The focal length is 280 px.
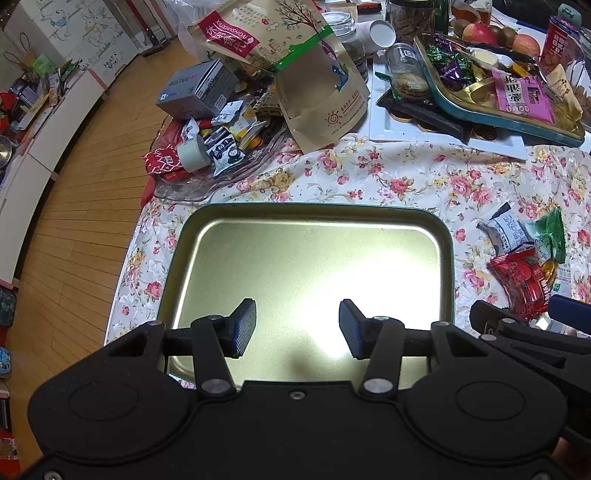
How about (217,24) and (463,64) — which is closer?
(217,24)

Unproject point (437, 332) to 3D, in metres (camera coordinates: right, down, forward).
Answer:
(0.048, 0.032, 0.084)

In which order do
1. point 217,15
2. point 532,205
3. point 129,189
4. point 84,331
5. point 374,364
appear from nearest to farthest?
1. point 374,364
2. point 217,15
3. point 532,205
4. point 84,331
5. point 129,189

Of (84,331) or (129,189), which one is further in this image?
(129,189)

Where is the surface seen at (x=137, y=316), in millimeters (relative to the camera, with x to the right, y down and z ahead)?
(-219, 104, 320)

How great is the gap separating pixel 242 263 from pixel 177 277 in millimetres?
85

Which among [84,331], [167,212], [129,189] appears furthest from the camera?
[129,189]

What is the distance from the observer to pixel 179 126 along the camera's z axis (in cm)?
42.9

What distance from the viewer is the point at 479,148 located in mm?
289

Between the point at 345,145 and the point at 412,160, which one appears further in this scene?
the point at 345,145

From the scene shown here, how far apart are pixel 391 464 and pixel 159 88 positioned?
5.536ft

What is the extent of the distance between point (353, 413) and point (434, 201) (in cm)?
29.8

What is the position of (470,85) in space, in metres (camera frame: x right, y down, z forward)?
(0.225, -0.203, 0.265)

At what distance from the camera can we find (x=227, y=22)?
0.790 feet

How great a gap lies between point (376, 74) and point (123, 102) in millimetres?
1675

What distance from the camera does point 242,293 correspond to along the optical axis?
0.307 meters

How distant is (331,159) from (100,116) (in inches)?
72.97

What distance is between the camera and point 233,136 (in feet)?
1.223

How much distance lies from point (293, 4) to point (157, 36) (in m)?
2.205

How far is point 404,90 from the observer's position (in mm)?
320

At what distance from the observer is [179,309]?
0.311 metres

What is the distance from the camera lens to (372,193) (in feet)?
1.052

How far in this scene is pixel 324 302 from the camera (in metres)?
0.283
